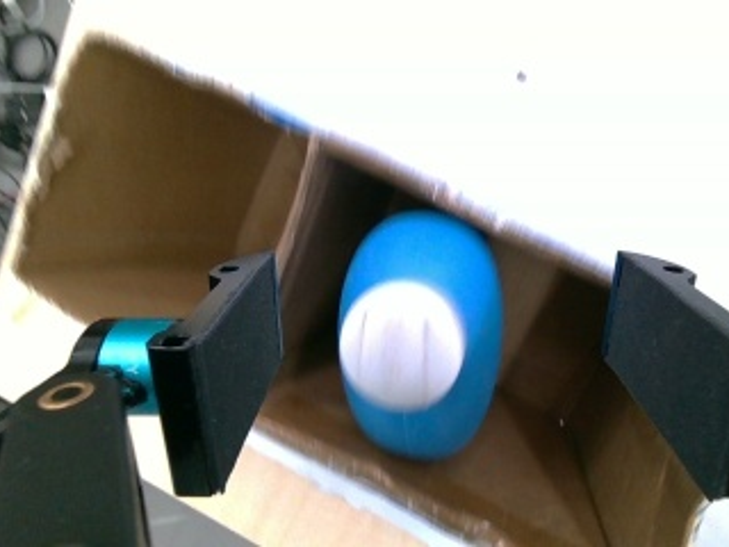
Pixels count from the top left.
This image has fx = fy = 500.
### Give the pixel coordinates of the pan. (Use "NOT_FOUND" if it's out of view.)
NOT_FOUND

### what depth is the spot at (124,133) at
about 8.6 inches

### Where in the image can you see the blue bottle? (Use "NOT_FOUND" if it's out of view.)
(420,331)

